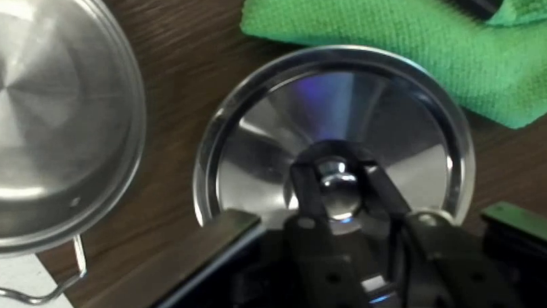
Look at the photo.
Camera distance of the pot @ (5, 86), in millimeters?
165 millimeters
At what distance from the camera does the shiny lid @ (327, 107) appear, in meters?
0.166 meters
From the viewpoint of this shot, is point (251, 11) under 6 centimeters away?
no
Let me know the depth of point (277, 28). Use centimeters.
15.9 centimeters
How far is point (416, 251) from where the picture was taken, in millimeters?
113 millimeters
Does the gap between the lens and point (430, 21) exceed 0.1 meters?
yes
